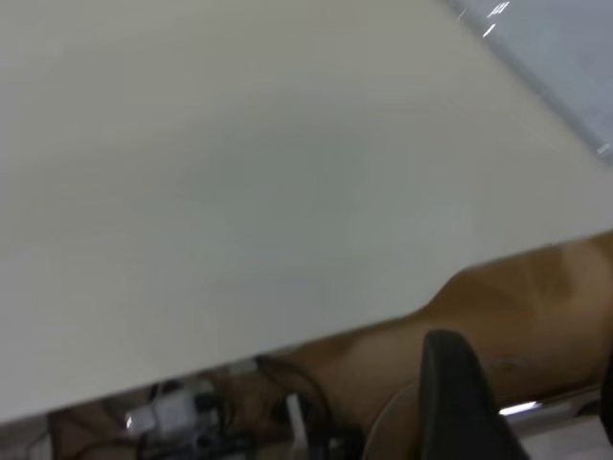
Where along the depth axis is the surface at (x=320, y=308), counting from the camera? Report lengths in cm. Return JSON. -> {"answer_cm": 44.9}
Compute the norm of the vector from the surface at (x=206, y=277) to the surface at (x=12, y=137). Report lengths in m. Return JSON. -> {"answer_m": 0.207}
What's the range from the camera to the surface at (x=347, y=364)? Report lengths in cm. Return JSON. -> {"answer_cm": 115.7}
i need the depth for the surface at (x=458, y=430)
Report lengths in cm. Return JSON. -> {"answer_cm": 8.7}
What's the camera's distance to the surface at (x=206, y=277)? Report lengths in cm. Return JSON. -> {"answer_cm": 45.9}
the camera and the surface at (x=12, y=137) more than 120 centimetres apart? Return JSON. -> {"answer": false}
